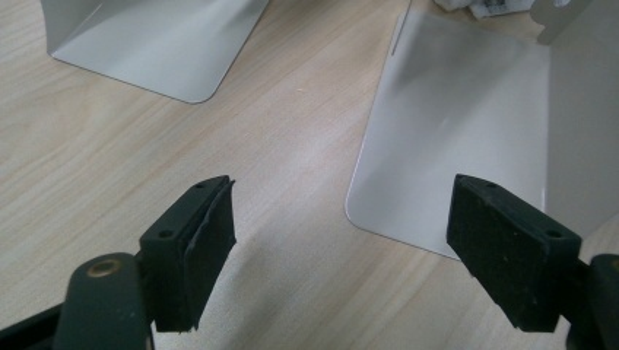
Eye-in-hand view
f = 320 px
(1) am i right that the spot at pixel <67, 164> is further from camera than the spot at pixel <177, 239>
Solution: yep
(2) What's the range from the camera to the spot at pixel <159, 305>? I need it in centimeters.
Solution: ~6.4 cm
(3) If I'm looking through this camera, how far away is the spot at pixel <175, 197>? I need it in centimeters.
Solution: ~13.4 cm
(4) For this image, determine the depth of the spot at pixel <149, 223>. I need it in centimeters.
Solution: ~12.9 cm
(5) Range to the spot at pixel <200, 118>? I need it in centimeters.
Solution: ~15.0 cm
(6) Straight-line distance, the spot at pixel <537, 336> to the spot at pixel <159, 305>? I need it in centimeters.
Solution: ~11.8 cm
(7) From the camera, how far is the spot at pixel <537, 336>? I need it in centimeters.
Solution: ~10.6 cm
